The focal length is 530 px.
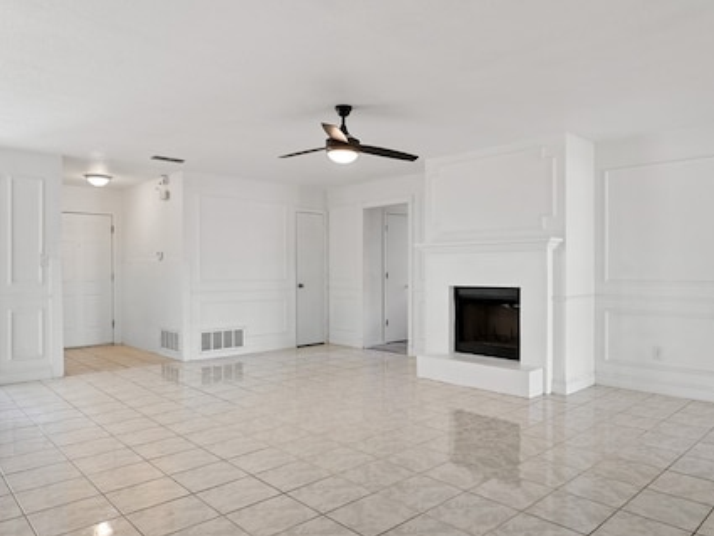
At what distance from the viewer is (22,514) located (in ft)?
9.55

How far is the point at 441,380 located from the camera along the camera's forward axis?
582 centimetres

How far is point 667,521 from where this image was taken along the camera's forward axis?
2.45 m

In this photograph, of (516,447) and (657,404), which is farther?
(657,404)

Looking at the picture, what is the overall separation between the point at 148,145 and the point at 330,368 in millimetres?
3295

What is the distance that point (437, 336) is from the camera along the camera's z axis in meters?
6.27

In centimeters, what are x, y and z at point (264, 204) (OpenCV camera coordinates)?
(-137, -97, 837)

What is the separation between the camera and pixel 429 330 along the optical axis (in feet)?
20.9

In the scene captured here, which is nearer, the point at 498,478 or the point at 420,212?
the point at 498,478

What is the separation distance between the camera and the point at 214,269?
788 centimetres

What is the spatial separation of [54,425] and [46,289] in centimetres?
258

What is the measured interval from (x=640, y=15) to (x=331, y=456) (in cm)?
320

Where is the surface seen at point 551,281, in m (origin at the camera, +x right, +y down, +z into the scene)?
(1.96, 0.14, 5.15)

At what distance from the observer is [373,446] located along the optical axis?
3.73 meters

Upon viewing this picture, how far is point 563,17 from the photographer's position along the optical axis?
2735 mm

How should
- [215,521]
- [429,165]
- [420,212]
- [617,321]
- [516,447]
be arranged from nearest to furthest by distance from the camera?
[215,521], [516,447], [617,321], [429,165], [420,212]

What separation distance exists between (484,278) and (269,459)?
3.14 meters

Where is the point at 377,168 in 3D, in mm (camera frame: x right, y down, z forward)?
(298, -1331, 7195)

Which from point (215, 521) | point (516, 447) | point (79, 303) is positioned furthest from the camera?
point (79, 303)

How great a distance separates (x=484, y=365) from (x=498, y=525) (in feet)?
9.76

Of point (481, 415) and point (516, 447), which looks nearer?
point (516, 447)

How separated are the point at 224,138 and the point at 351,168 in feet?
6.56

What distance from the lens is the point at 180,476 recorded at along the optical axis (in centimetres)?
334
